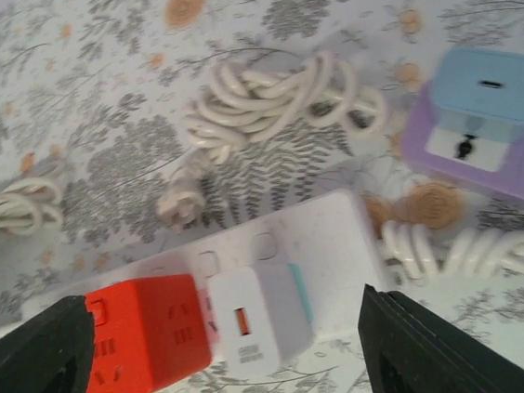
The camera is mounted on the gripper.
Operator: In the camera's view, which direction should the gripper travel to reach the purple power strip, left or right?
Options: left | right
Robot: right
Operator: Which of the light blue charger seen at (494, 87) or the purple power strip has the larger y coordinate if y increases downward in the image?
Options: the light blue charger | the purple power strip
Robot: the purple power strip
